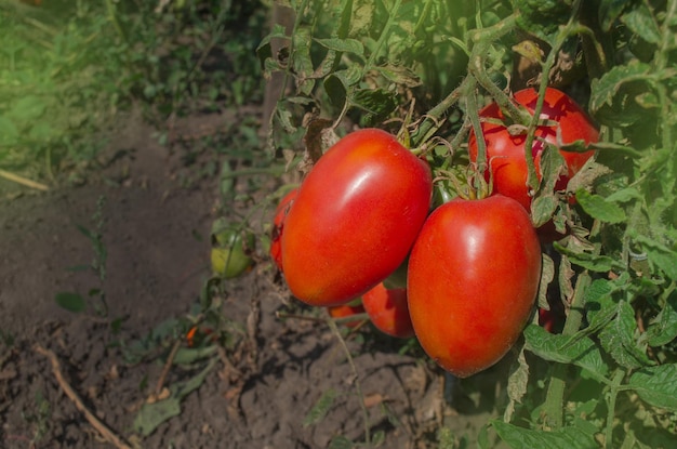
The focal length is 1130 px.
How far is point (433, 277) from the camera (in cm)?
45.6
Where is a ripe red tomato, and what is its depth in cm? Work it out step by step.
Location: (474, 281)
Edge pixels: (454, 372), (491, 197)
Size in pixels = √((491 - 454)² + (372 - 197)²) = 179 px
Physical size ≈ 7.1 cm
Depth = focal length · physical size / size in pixels = 1130 · 7.1 / 179 = 44.8 cm
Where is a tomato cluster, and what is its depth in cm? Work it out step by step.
Location: (423, 239)
Edge pixels: (274, 259), (579, 168)
Size in pixels = √((579 - 274)² + (259 - 168)²) = 318 px
Physical size ≈ 12.9 cm
Depth = focal length · physical size / size in pixels = 1130 · 12.9 / 318 = 45.8 cm
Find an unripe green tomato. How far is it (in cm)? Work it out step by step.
Location: (231, 252)
Edge pixels: (223, 277), (240, 230)
Size in pixels = √((240 - 223)² + (277 - 230)²) = 50 px
Physical size ≈ 3.0 cm
Depth = focal length · physical size / size in pixels = 1130 · 3.0 / 50 = 67.8 cm
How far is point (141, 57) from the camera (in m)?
0.900
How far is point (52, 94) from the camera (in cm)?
91.1
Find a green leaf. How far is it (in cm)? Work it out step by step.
Location: (566, 350)
Edge pixels: (525, 333), (606, 366)
Size in pixels = √((606 - 525)² + (366 - 333)²) = 87 px
Physical size ≈ 3.4 cm
Depth = focal length · physical size / size in pixels = 1130 · 3.4 / 87 = 44.2 cm
